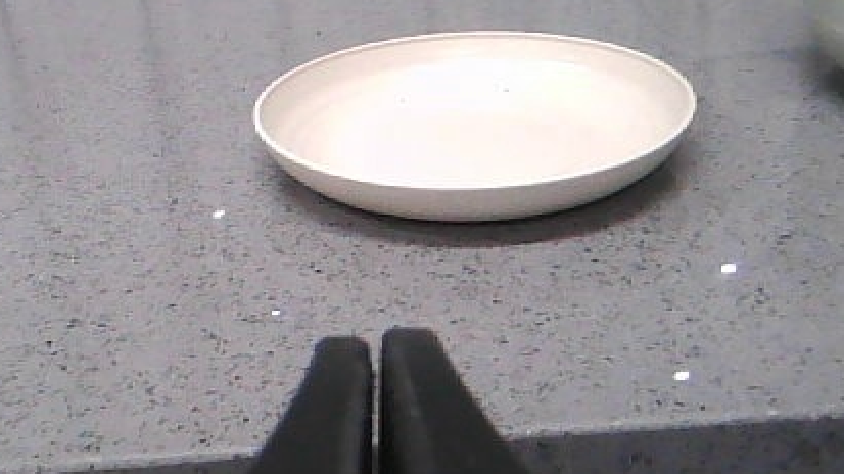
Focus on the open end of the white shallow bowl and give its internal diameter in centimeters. 18.9
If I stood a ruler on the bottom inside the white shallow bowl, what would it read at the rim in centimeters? 2.2
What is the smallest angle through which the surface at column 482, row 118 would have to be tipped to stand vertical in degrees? 88
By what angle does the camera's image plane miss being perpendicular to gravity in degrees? 62
